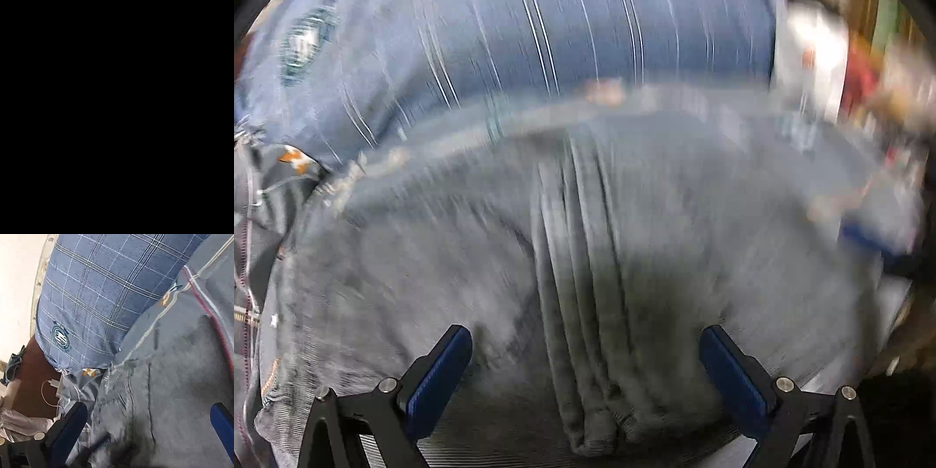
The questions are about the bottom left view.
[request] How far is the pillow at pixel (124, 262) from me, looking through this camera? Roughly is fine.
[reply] 417 mm
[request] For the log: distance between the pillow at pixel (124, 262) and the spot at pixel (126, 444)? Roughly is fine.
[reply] 461 mm
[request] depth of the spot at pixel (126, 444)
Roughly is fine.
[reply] 248 mm
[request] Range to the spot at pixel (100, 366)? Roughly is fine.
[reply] 738 mm
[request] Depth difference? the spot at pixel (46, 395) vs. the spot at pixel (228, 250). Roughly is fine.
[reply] 676 mm
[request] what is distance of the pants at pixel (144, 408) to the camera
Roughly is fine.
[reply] 223 mm
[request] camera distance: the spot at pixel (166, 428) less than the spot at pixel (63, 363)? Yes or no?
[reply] yes
